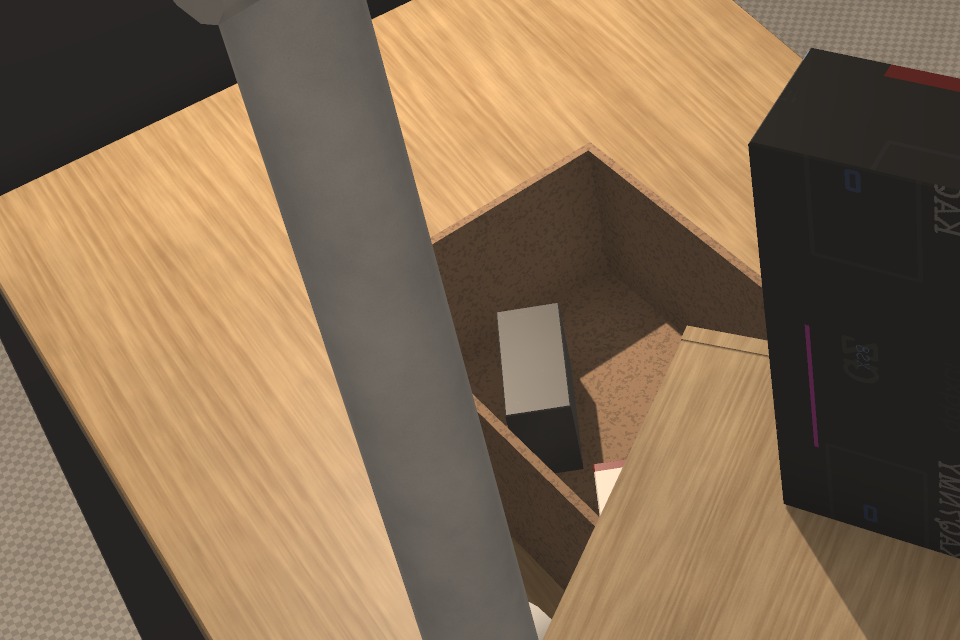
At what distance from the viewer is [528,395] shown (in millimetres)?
1388

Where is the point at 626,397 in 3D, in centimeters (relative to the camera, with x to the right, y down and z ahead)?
(10.0, 5.3, 146.0)

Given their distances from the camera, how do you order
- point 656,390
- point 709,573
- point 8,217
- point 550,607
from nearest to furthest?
point 709,573
point 550,607
point 656,390
point 8,217

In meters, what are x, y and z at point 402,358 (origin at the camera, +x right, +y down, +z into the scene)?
(-0.035, 0.017, 0.954)

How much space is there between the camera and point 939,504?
875mm

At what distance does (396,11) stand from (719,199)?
37.6 centimetres

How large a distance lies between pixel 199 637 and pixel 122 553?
16.9cm

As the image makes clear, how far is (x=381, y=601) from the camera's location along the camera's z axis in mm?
1376

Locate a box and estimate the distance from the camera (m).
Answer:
(539, 385), 1.393 m

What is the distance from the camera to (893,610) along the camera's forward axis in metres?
0.882

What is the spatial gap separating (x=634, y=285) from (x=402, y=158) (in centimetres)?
63.9

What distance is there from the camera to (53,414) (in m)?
1.889

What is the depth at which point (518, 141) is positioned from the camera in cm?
166.7

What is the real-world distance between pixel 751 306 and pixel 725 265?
0.102 ft

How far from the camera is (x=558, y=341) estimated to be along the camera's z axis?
141.7 centimetres

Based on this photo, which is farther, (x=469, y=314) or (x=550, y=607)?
(x=469, y=314)

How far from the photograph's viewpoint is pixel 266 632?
1.374 meters

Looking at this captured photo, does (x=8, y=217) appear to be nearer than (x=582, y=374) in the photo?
No
